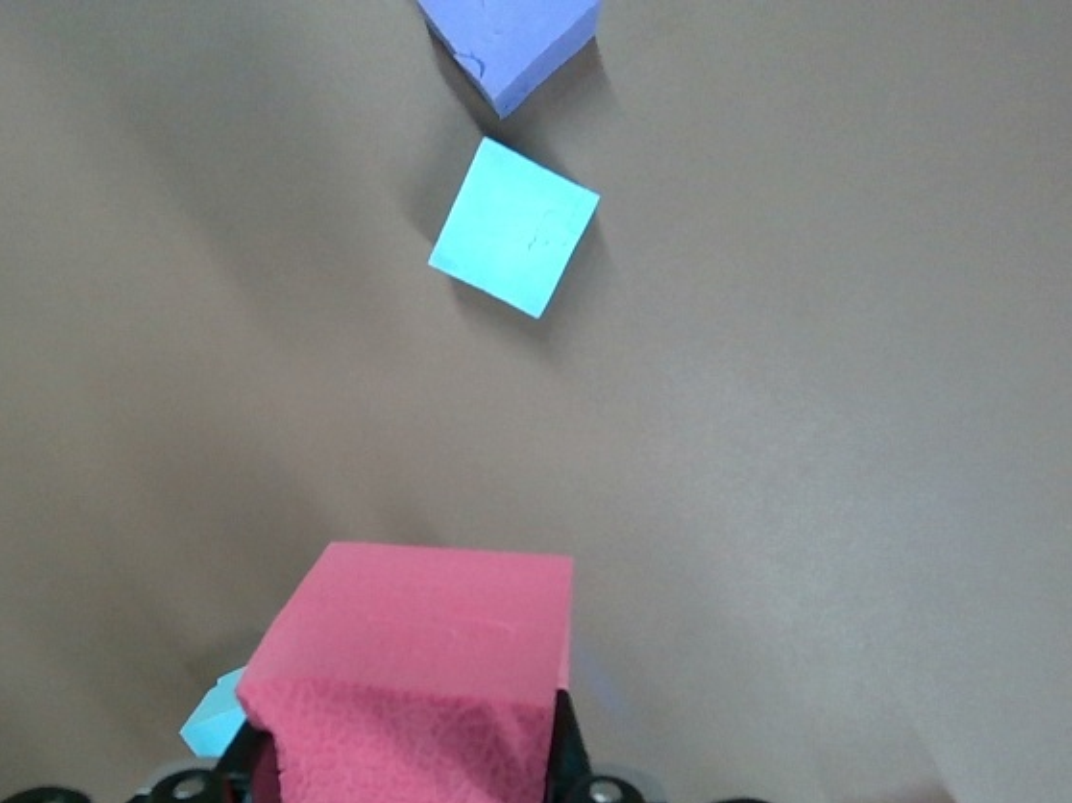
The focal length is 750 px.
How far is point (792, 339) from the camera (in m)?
0.398
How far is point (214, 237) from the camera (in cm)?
41.3
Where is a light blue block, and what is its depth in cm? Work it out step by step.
Location: (519, 219)
Opposite edges: (481, 289), (542, 167)
Size in pixels = √((542 − 481)² + (289 − 167)²) = 136 px
Physical size ≈ 6.0 cm
Depth = focal length × physical size ÷ size in pixels = 750 × 6.0 ÷ 136 = 33.1 cm
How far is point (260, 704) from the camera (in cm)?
13.1
